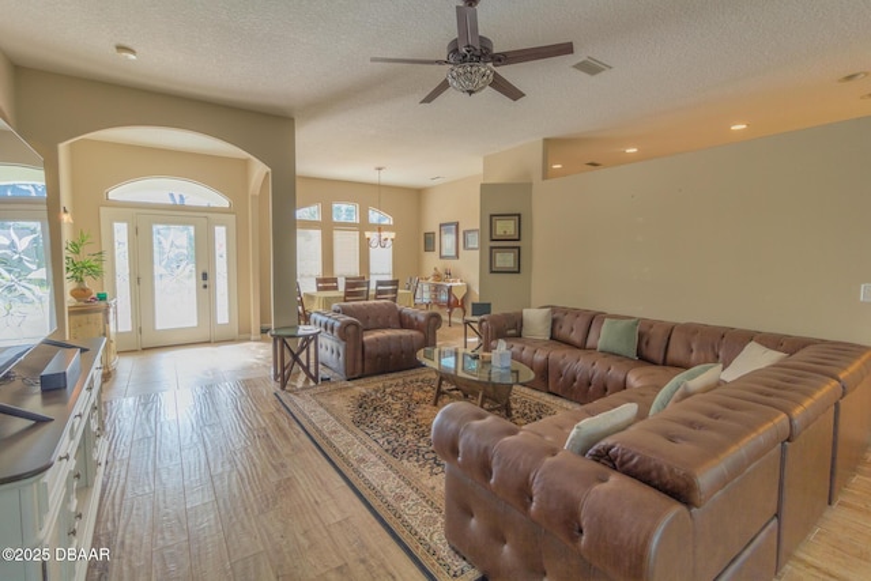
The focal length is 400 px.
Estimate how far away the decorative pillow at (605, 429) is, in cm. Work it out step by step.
Opposite edges: (565, 449), (636, 403)
Actual size ≈ 32.2 cm
Size in the image = √((636 - 565)² + (449 - 403)²) = 85 px
Depth = focal length · actual size / size in the image = 400 · 32.2 / 85 = 151.5 cm
